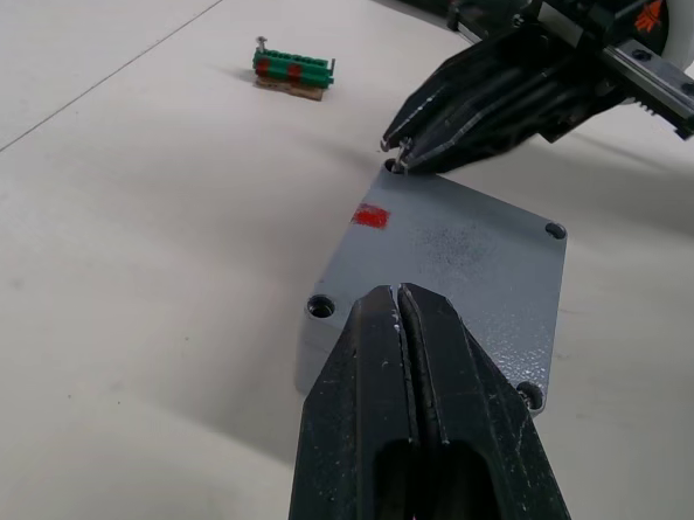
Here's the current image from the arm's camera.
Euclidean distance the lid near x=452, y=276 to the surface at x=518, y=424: 3 inches.
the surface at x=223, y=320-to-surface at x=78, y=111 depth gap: 3 inches.
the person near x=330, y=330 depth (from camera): No person in this image.
